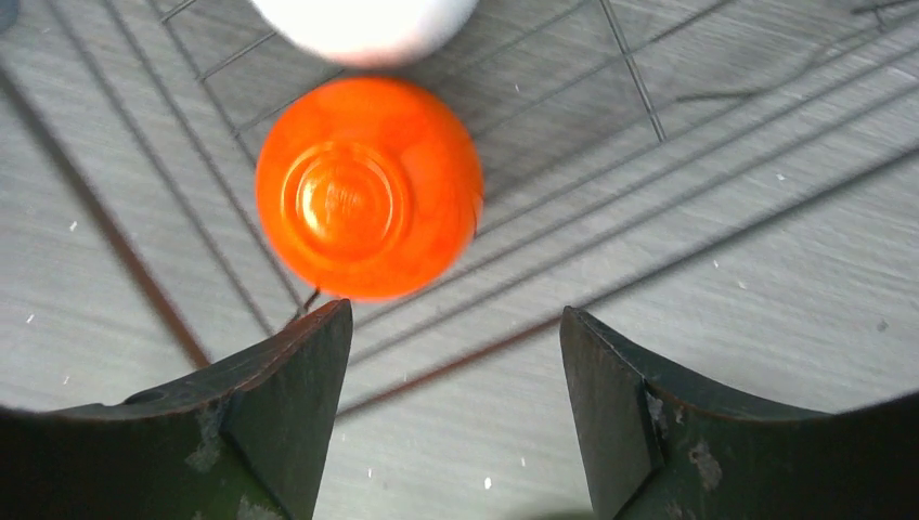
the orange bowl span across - 9.5 cm
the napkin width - Not found
